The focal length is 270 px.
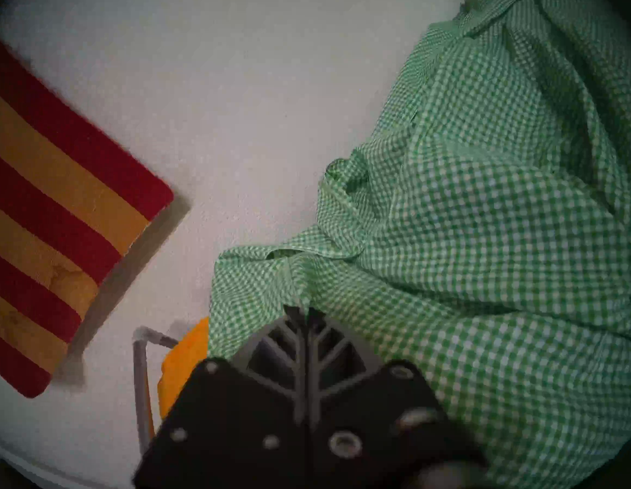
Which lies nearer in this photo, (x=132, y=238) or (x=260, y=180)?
(x=132, y=238)

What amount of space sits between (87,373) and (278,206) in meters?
0.362

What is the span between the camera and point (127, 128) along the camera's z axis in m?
0.259

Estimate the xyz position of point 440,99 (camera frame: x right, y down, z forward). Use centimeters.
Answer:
(8.8, -10.2, 17.5)

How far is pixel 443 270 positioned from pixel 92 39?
1.309 ft

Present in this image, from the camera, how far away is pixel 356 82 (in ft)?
1.223

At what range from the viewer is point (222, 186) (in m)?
0.328

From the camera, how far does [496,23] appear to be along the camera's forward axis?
0.842 ft

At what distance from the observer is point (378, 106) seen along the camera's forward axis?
0.403 metres

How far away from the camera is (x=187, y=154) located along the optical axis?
29.8 cm

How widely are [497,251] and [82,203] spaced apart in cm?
37.8

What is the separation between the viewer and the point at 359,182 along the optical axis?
29.2 centimetres

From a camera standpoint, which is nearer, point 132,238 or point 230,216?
point 132,238

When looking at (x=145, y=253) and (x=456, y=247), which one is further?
(x=145, y=253)

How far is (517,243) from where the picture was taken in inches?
5.13

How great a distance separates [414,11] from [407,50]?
0.079 meters

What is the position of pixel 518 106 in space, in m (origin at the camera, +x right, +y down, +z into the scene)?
(0.158, -0.107, 0.179)

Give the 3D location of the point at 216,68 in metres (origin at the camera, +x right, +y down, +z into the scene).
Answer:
(-0.115, -0.207, 0.283)

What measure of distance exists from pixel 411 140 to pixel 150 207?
27.2cm

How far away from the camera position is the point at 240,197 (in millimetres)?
343

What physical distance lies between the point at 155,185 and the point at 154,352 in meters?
0.233
